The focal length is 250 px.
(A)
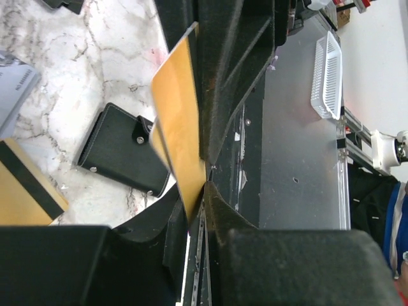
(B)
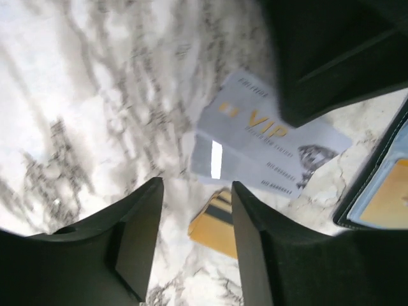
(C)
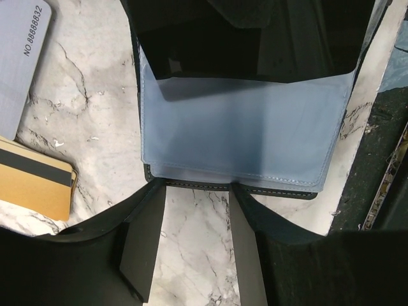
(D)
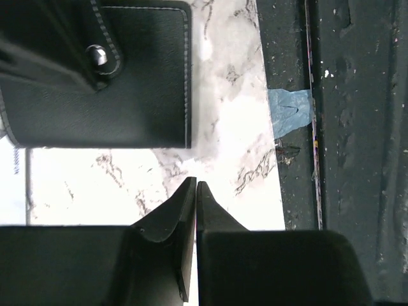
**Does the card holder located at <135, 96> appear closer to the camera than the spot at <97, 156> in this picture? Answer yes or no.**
Yes.

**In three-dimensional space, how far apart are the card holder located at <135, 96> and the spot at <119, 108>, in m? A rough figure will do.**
The 3D distance between the card holder located at <135, 96> and the spot at <119, 108> comes to 0.01 m.

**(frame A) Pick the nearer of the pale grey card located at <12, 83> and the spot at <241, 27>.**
Of the two, the pale grey card located at <12, 83> and the spot at <241, 27>, the one nearest the camera is the spot at <241, 27>.

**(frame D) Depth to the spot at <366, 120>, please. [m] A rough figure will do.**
The camera is separated from the spot at <366, 120> by 0.16 m.

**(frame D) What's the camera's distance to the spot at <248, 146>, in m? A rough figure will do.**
The picture puts the spot at <248, 146> at a depth of 0.16 m.

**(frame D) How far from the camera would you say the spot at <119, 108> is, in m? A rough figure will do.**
From where the picture was taken, the spot at <119, 108> is about 0.14 m away.

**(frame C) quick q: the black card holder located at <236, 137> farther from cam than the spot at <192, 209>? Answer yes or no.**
No.

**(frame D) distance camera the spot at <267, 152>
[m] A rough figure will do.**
From where the picture was taken, the spot at <267, 152> is about 0.17 m away.

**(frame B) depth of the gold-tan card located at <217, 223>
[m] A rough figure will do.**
The camera's distance to the gold-tan card located at <217, 223> comes out to 0.22 m.

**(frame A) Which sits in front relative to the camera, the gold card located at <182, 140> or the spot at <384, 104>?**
Comparing the gold card located at <182, 140> with the spot at <384, 104>, the nearer to the camera is the gold card located at <182, 140>.

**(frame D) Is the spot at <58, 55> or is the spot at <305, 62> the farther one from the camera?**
Of the spot at <58, 55> and the spot at <305, 62>, the one farther from the camera is the spot at <305, 62>.

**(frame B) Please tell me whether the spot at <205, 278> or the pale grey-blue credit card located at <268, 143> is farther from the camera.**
Of the two, the spot at <205, 278> and the pale grey-blue credit card located at <268, 143>, the farther is the spot at <205, 278>.

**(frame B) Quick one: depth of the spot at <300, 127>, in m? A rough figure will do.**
The distance from the camera to the spot at <300, 127> is 0.17 m.

